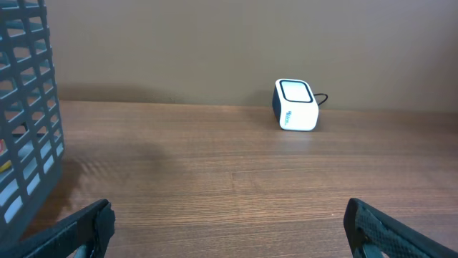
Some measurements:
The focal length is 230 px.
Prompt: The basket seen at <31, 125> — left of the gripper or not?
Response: Yes.

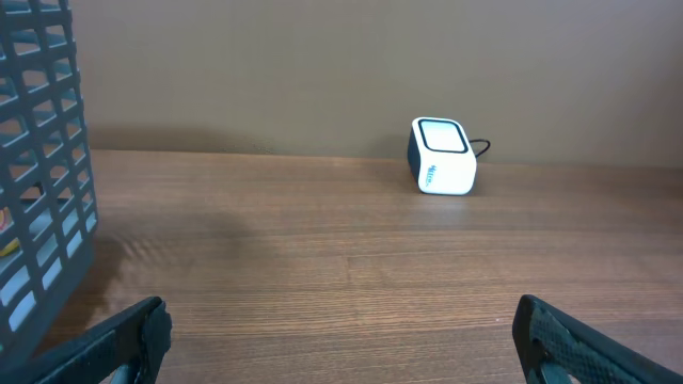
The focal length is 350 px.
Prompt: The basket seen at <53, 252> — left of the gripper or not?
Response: Yes.

